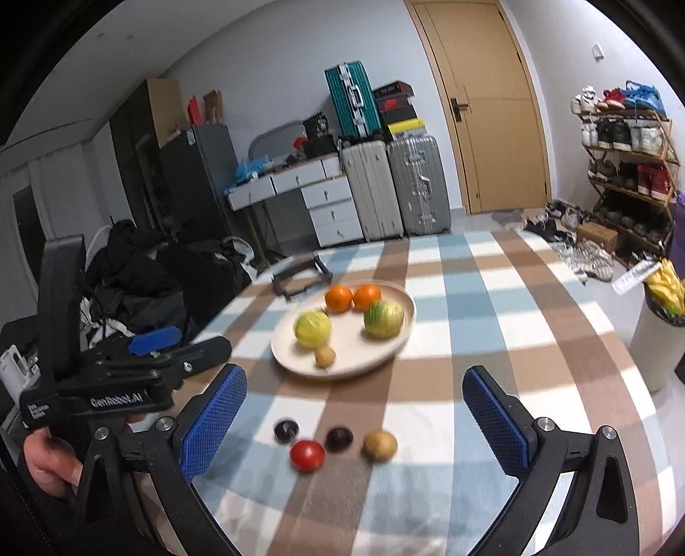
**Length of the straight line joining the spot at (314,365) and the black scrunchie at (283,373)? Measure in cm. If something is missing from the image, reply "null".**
null

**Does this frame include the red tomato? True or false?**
true

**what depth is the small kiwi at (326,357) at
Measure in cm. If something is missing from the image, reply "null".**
31.6 centimetres

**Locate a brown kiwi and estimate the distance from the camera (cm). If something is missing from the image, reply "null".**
(380,445), 19.6 centimetres

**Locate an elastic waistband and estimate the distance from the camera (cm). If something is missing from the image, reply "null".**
null

